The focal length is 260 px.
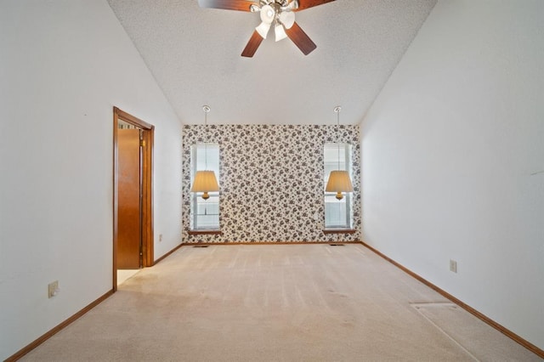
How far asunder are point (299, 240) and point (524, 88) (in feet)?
13.4

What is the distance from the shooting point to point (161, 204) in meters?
4.30

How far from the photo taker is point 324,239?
211 inches

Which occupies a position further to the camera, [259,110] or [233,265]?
[259,110]

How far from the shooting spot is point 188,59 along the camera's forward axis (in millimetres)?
3689

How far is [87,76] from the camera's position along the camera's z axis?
2.59m

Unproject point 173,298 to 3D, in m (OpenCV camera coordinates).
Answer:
(-1.04, 1.25, 2.78)

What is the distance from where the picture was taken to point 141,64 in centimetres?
361

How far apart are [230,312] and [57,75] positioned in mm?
2580

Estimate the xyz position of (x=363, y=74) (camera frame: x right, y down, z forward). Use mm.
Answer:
(1407, -1643, 4043)

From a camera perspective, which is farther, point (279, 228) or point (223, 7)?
point (279, 228)

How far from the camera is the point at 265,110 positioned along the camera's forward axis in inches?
192

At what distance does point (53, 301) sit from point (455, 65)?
4.28 metres

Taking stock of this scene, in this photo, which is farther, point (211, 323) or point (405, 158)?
point (405, 158)

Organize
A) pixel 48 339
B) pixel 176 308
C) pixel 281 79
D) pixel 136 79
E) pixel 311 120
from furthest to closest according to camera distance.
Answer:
1. pixel 311 120
2. pixel 281 79
3. pixel 136 79
4. pixel 176 308
5. pixel 48 339

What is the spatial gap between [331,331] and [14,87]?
296 cm

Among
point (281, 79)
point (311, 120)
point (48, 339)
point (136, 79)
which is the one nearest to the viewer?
point (48, 339)

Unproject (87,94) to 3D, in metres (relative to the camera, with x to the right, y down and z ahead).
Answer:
(-1.82, -0.85, 2.59)

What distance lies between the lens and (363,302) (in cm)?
265

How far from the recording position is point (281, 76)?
410cm

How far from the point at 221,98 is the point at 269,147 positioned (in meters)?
1.38

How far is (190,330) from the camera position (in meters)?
2.17

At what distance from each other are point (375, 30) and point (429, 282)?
124 inches
